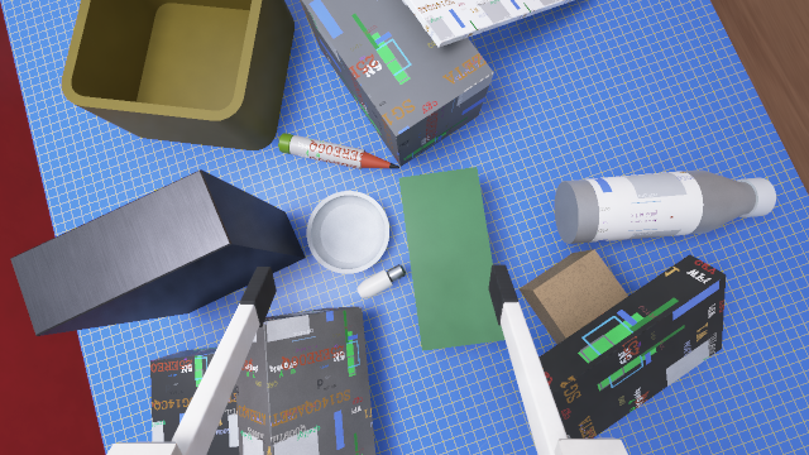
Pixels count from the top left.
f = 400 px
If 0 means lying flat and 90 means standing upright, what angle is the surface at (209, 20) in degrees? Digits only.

0

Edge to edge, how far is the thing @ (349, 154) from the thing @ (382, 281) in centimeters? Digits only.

8.1

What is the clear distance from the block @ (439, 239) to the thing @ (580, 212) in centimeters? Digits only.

6.5

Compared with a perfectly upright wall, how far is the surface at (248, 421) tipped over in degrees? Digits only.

47

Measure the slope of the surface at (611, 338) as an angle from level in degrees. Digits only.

47

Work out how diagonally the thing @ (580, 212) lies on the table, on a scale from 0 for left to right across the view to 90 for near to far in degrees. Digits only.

4

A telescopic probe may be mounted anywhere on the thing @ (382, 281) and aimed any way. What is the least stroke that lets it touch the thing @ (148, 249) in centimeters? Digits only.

5.2

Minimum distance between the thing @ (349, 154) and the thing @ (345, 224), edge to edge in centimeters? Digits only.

2.1

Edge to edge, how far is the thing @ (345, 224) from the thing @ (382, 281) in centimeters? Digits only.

0.7

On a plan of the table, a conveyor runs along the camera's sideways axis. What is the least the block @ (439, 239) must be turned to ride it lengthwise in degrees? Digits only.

82

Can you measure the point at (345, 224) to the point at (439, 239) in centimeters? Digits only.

9.0

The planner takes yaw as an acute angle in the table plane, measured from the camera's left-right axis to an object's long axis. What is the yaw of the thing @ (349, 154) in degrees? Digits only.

13

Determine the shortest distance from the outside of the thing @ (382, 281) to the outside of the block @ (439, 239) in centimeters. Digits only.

0.5

